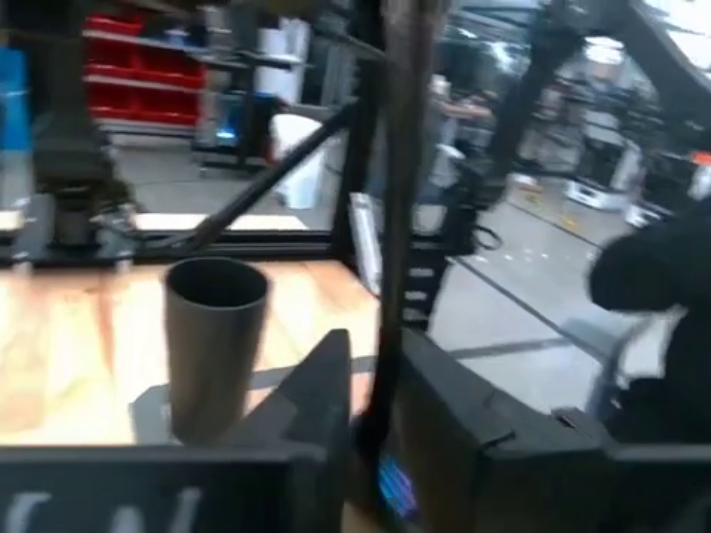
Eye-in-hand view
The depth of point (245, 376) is 34.7 centimeters.
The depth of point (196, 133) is 379.6 centimeters.
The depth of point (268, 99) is 358.2 centimeters.
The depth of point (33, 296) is 48.8 centimeters.
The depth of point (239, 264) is 35.7 centimeters.
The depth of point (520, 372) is 227.3 centimeters.
